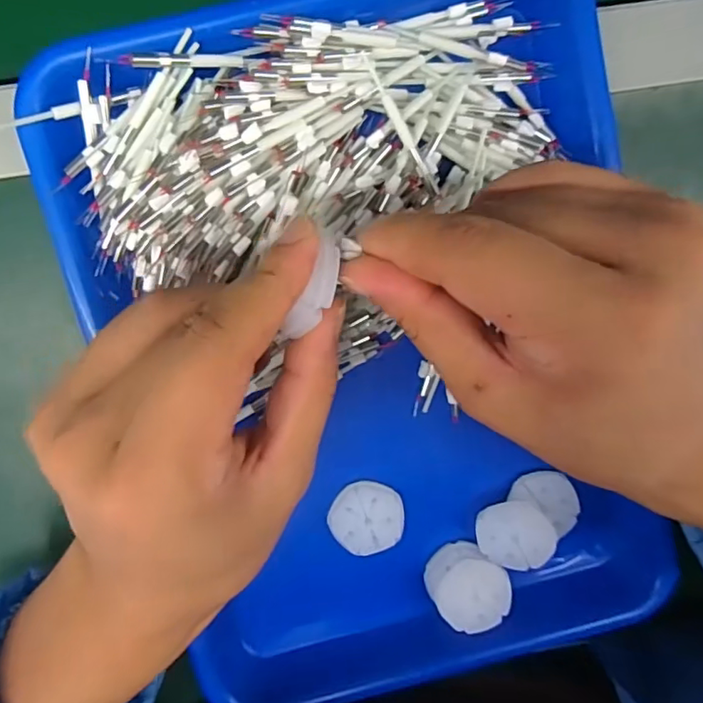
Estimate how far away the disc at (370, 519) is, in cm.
28.0
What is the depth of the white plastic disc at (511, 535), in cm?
27.9
